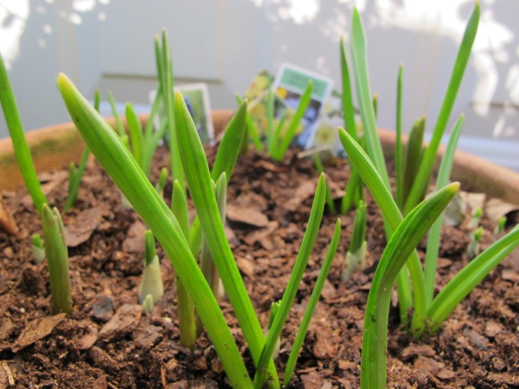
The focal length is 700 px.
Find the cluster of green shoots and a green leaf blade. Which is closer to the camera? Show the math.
Cluster of green shoots: at (278, 130), depth ≈ 58.6 cm
Green leaf blade: at (437, 224), depth ≈ 41.6 cm
Depths: 41.6 < 58.6
Answer: green leaf blade
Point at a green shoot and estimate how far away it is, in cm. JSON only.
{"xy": [379, 155], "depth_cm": 41.5}
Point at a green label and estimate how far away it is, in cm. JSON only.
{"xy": [302, 82], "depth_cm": 62.6}
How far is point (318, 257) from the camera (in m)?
0.48
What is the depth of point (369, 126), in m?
0.41
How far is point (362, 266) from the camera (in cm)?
46.3
